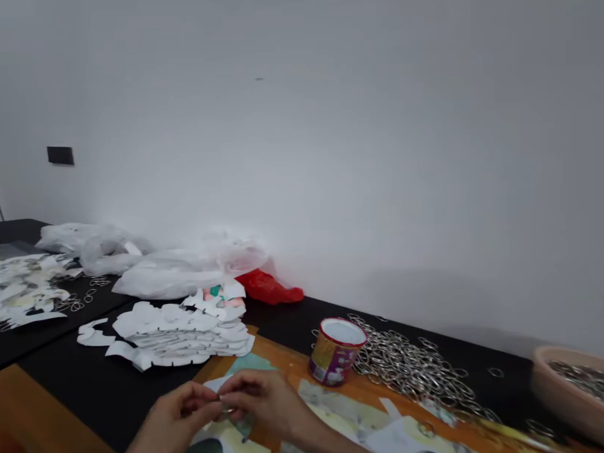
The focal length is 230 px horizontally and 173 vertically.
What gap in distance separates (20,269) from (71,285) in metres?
0.136

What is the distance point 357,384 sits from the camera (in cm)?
44.7

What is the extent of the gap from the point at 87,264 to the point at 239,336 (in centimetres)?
57.0

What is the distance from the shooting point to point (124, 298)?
1.650ft

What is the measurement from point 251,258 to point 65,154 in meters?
0.993

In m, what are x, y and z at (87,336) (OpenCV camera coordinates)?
(-0.415, 0.292, 0.350)

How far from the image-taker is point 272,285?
2.048ft

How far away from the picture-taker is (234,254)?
606mm

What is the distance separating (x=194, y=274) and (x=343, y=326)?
37.2cm

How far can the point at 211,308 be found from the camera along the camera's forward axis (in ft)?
1.607

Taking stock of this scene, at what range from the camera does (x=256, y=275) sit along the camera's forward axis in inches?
24.72

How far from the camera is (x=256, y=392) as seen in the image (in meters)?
0.311

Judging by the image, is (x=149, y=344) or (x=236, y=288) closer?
(x=149, y=344)

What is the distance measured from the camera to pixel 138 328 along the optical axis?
1.273ft

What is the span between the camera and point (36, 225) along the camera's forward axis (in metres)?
1.083

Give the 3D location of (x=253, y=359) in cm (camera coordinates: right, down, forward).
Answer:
(-9.1, 34.4, 43.2)

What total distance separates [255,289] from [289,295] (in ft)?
0.301

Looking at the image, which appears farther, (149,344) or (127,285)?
(127,285)

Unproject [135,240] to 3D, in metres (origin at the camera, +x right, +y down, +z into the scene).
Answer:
(-0.627, 0.071, 0.757)

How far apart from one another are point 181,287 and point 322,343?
356mm
